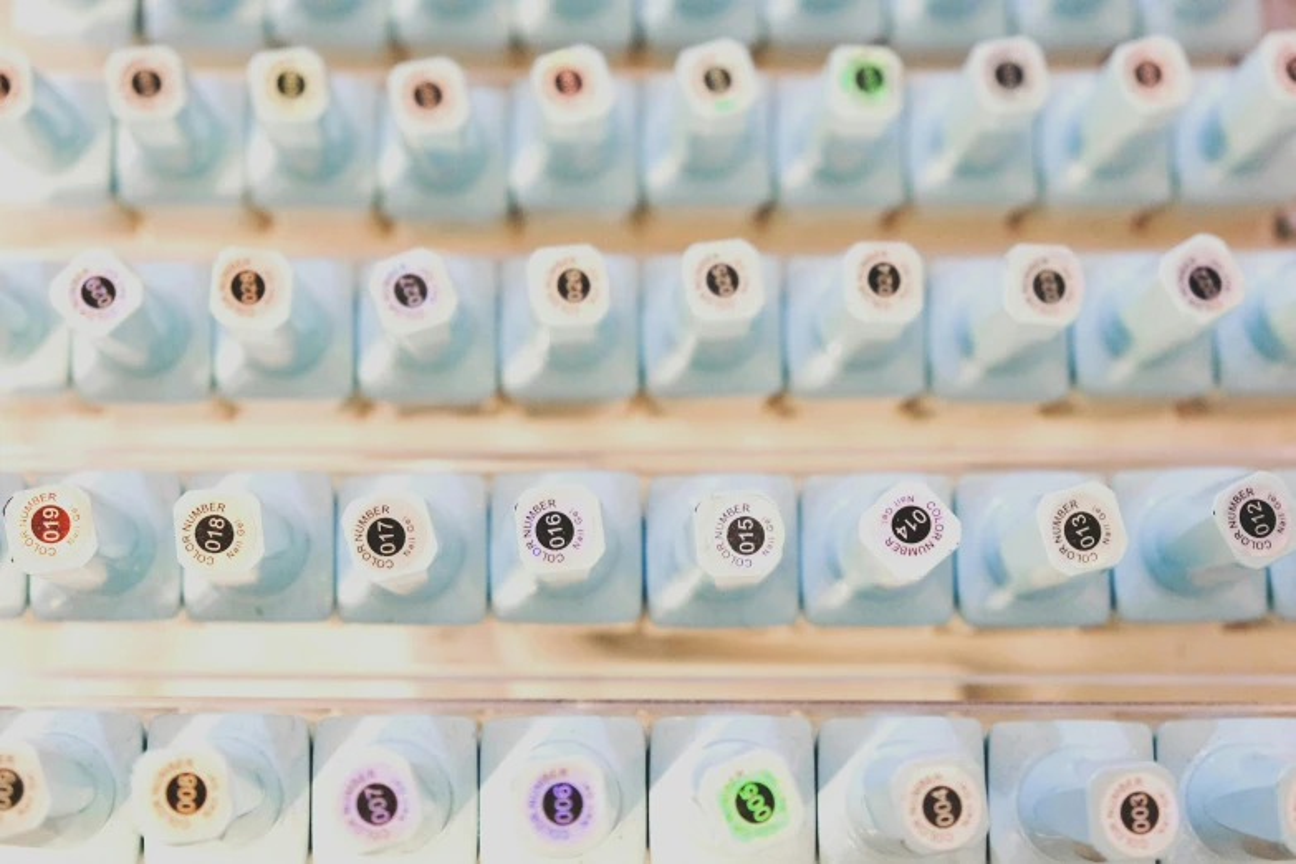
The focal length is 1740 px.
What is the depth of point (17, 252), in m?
0.285
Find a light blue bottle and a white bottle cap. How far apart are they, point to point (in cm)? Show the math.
Light blue bottle: at (224, 788), depth ≈ 25.2 cm
White bottle cap: at (560, 533), depth ≈ 26.0 cm
Gap in the image plane ≈ 6.1 cm
Depth gap = 26.0 - 25.2 = 0.8 cm
Distance = sqrt(gap in the image plane^2 + depth gap^2) = sqrt(6.1^2 + 0.8^2) = 6.2 cm
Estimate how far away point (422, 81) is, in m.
0.272
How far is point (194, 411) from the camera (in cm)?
28.2
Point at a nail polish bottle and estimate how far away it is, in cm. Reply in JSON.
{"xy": [176, 136], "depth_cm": 27.3}
